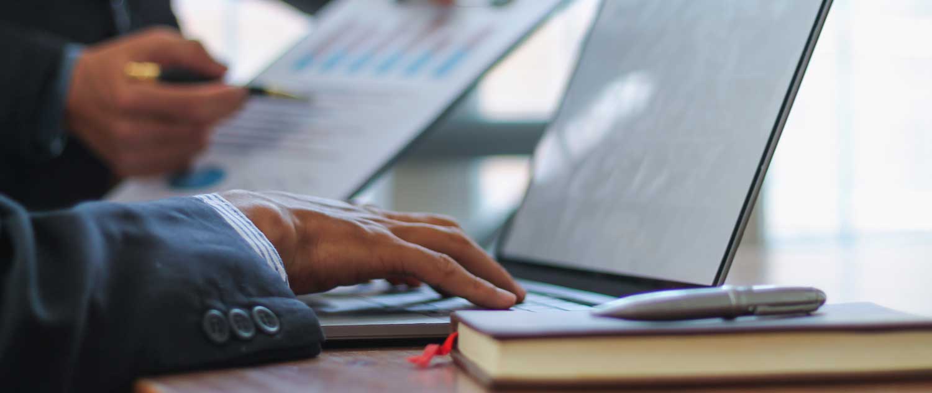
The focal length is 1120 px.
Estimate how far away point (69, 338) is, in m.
0.607
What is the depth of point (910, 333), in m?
0.595
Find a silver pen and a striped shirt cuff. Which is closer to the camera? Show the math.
Silver pen: pixel (715, 302), depth ≈ 60.8 cm
Striped shirt cuff: pixel (246, 232), depth ≈ 72.8 cm
Comparison: 60.8 < 72.8
Closer: silver pen
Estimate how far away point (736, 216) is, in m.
0.783
